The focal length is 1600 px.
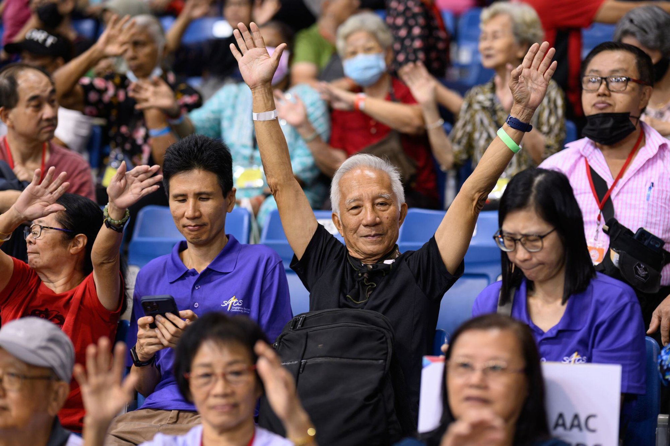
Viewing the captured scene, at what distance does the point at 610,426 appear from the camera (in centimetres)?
443

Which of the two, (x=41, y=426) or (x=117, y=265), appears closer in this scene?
(x=41, y=426)

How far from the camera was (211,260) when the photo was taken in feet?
20.9

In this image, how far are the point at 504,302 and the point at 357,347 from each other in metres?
0.57

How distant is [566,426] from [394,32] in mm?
7167

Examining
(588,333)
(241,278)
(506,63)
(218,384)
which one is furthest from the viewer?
(506,63)

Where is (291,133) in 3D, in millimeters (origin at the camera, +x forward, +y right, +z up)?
(10312, -278, 577)

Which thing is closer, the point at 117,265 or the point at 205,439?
the point at 205,439

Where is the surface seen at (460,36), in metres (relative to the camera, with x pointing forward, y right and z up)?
(13.79, 1.08, 1.61)

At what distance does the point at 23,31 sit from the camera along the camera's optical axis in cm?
1307

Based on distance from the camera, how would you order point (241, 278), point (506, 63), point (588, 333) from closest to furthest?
point (588, 333) → point (241, 278) → point (506, 63)

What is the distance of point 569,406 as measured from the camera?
176 inches

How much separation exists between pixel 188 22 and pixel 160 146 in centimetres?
373

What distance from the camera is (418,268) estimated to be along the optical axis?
232 inches

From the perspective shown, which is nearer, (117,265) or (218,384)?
(218,384)

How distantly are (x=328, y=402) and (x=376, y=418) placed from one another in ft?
0.53

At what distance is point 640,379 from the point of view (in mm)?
5082

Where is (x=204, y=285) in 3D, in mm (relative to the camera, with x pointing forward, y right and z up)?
(6258, -510, -244)

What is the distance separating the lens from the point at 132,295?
6727 mm

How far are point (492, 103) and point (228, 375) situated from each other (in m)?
5.36

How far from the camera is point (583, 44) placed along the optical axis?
39.2 feet

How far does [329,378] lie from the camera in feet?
17.2

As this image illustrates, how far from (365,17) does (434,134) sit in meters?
1.15
